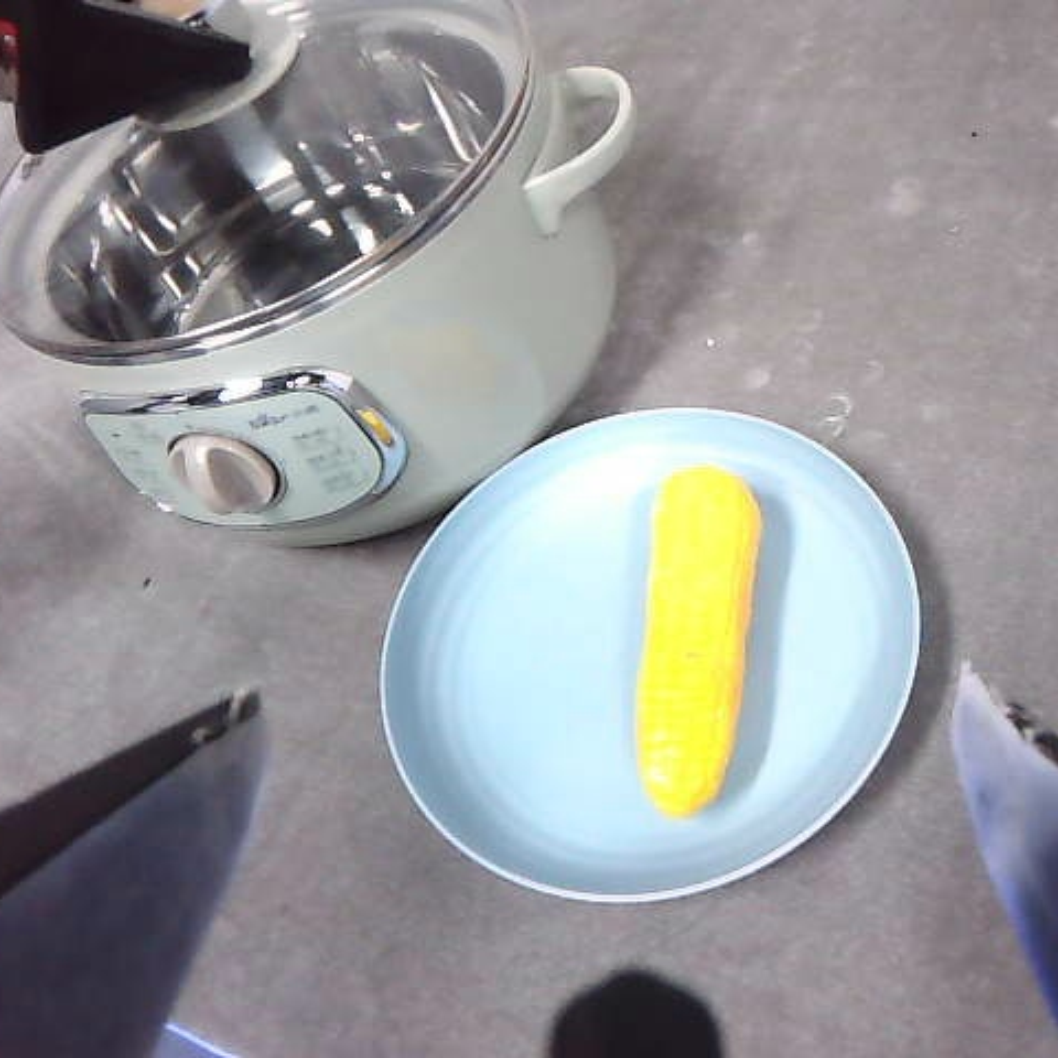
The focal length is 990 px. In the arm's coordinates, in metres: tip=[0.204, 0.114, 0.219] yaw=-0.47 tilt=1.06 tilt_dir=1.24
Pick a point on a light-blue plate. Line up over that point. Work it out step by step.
Light-blue plate: at (494, 660)
Going straight down, the gripper lands at: (772, 1049)
Offset right in the image ≈ -0.096 m
Offset up in the image ≈ 0.138 m
Image right, in the arm's axes = (cos(yaw), sin(yaw)) = (cos(-0.47), sin(-0.47)) = (0.892, -0.453)
Image up, in the arm's axes = (-sin(yaw), cos(yaw)) = (0.453, 0.892)
Move = offset right · image right + offset up · image up = -0.096 · (0.892, -0.453) + 0.138 · (0.453, 0.892) = (-0.023, 0.167) m
New position = tip + move = (0.204, 0.114) + (-0.023, 0.167) = (0.181, 0.281) m
Length of the move = √((-0.023)² + 0.167²) = 0.169 m
Lined up to begin with (within 0.02 m)? 0.169 ≥ 0.02, so no
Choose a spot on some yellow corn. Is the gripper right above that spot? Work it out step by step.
Yellow corn: at (699, 635)
Going straight down, the gripper lands at: (772, 1049)
Offset right in the image ≈ -0.010 m
Offset up in the image ≈ 0.117 m
Image right, in the arm's axes = (cos(yaw), sin(yaw)) = (cos(-0.47), sin(-0.47)) = (0.892, -0.453)
Image up, in the arm's axes = (-sin(yaw), cos(yaw)) = (0.453, 0.892)
Move = offset right · image right + offset up · image up = -0.010 · (0.892, -0.453) + 0.117 · (0.453, 0.892) = (0.044, 0.109) m
New position = tip + move = (0.204, 0.114) + (0.044, 0.109) = (0.248, 0.223) m
Length of the move = √(0.044² + 0.109²) = 0.118 m
Lined up (within 0.02 m)? 0.118 ≥ 0.02, so no
